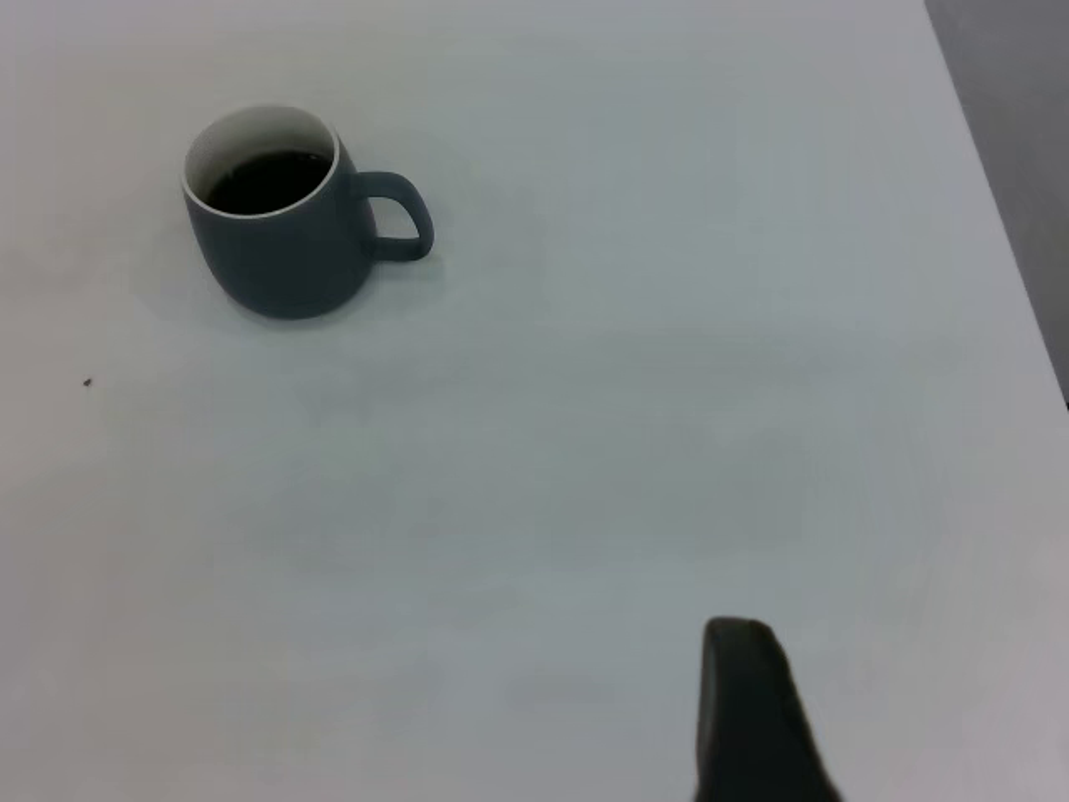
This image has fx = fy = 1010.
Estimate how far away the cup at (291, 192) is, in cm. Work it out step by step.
Real size ≈ 11.6 cm
Opposite edges: (242, 109), (352, 295)
Size in the image = √((352 - 242)² + (295 - 109)²) = 216 px
Distance from the camera = focal length · real size / size in the image = 1010 · 11.6 / 216 = 54.2 cm
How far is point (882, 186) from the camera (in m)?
0.631
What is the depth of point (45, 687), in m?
0.475
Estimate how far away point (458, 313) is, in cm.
58.5
